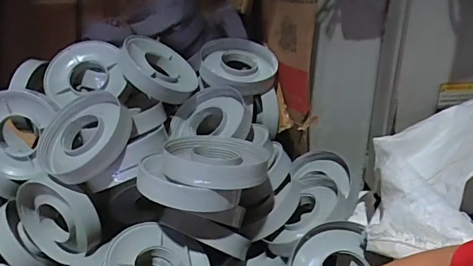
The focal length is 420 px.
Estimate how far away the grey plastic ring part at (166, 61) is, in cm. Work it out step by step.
Edges: (121, 47), (191, 94)
Actual size ≈ 16.4 cm
Apparent size = √((191 − 121)² + (94 − 47)²) = 84 px
Distance = focal length × actual size / apparent size = 420 × 16.4 / 84 = 82.0 cm
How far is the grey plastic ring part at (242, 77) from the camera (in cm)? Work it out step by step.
Edges: (198, 67), (278, 67)
Actual size ≈ 16.5 cm
Apparent size = 278 − 198 = 80 px
Distance = focal length × actual size / apparent size = 420 × 16.5 / 80 = 86.6 cm
